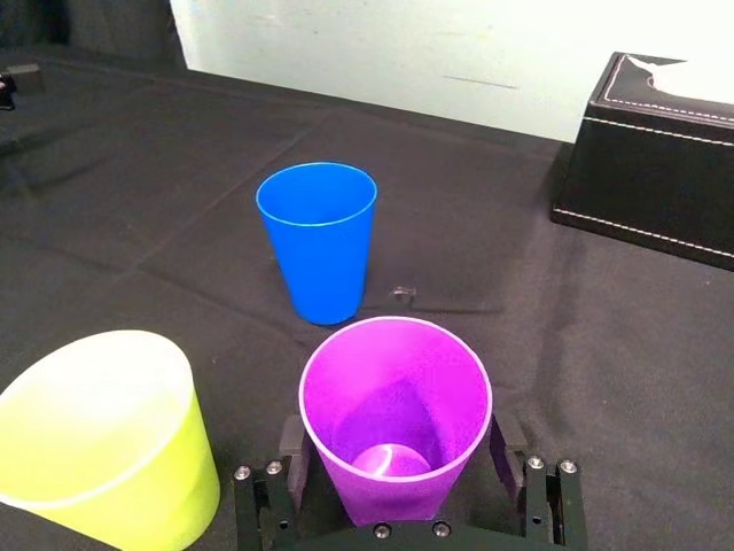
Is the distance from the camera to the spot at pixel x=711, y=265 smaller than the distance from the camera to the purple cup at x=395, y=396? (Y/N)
N.
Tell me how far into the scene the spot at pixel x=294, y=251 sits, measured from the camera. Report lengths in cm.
23.6cm.
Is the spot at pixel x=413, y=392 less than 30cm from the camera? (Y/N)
Y.
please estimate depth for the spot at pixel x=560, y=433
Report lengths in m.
0.226m.
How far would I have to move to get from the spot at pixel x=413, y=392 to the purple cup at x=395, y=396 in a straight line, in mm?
8mm.
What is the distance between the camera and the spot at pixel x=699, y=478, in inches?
8.2in.
